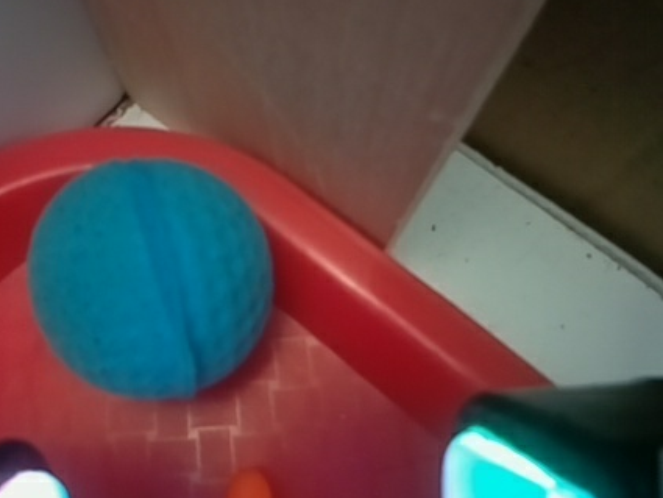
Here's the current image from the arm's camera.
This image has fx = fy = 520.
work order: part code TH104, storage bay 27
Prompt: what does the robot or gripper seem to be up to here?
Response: reaching in to pick up a ball

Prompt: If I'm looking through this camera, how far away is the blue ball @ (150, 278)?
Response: 6.6 cm

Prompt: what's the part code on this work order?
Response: the part code is TH104.

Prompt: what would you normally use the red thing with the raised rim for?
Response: it's normally used for holding or carrying small things.

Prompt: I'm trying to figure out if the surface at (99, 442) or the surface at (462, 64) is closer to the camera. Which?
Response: the surface at (462, 64)

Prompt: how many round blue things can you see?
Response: there's just one.

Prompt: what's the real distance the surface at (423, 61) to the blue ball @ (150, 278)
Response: 4.2 cm

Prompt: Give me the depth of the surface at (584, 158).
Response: 11.4 cm

